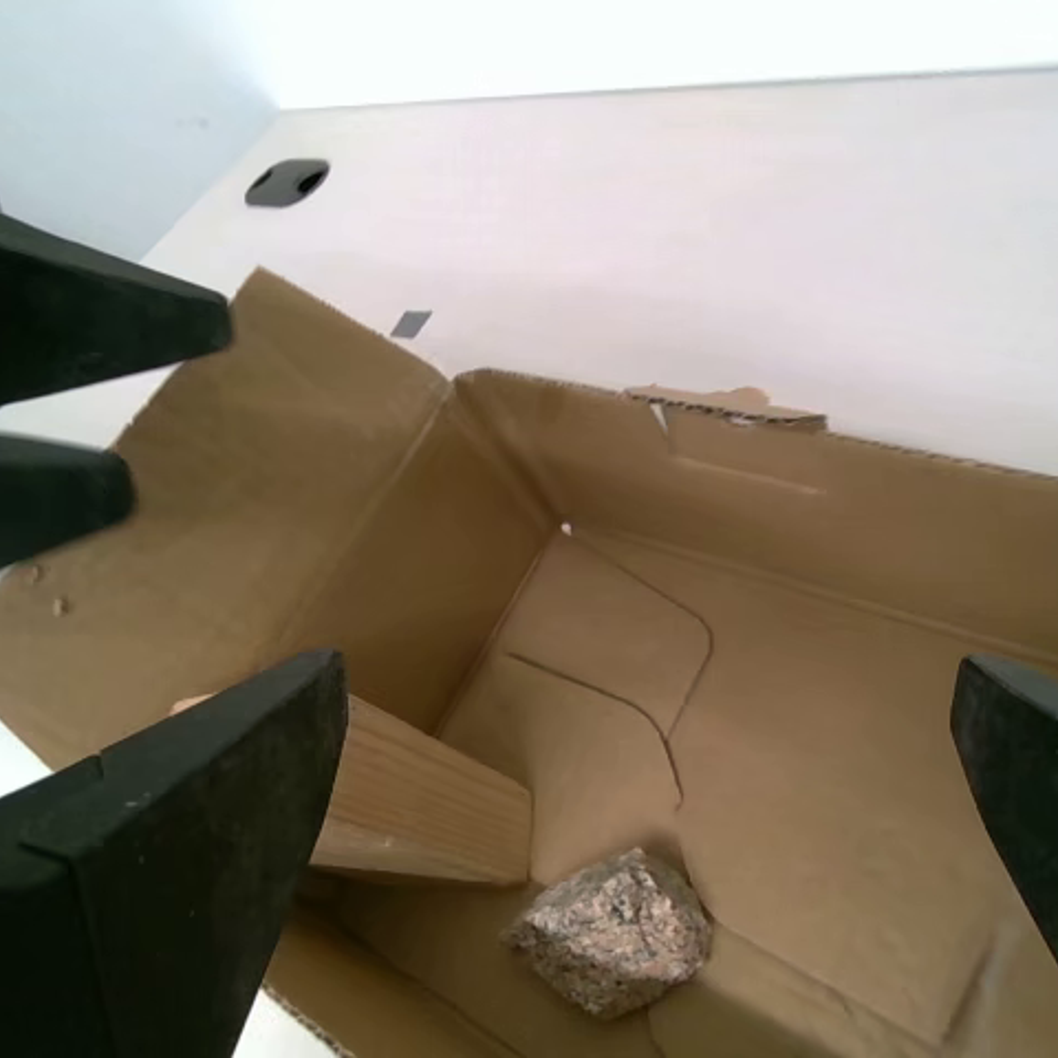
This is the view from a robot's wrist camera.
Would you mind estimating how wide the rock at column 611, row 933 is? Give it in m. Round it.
0.06 meters or so.
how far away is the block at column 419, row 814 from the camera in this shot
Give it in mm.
258 millimeters or so.
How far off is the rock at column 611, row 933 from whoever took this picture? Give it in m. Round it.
Approximately 0.27 meters.
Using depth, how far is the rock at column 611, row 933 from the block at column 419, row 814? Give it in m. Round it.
About 0.07 meters, straight-line.
